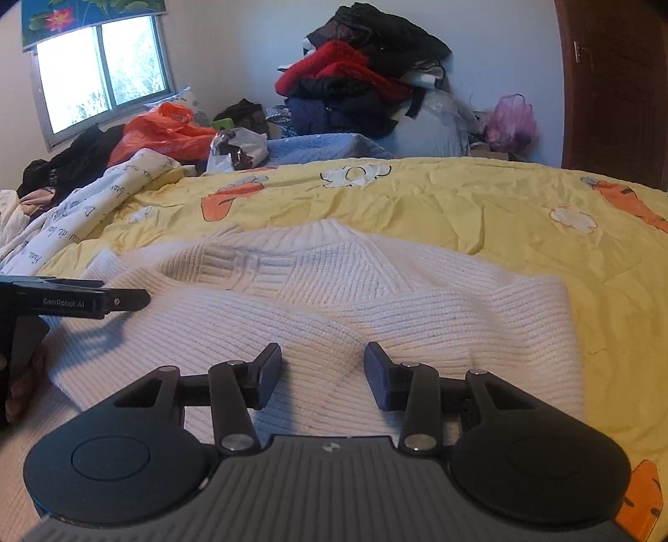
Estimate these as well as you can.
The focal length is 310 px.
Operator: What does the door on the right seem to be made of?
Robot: The door seems to be made of wood.
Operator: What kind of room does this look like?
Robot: It looks like a bedroom, with a large bed and piles of clothes in the background.
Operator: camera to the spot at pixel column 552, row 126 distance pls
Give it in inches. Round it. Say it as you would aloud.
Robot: fifty-four inches
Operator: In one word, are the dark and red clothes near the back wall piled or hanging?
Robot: Piled
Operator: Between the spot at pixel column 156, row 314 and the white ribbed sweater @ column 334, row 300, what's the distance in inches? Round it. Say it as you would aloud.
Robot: five inches
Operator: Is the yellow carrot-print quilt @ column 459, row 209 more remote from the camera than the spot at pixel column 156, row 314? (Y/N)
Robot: Y
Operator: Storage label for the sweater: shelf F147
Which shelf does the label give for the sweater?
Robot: The label gives shelf F147 for the sweater.
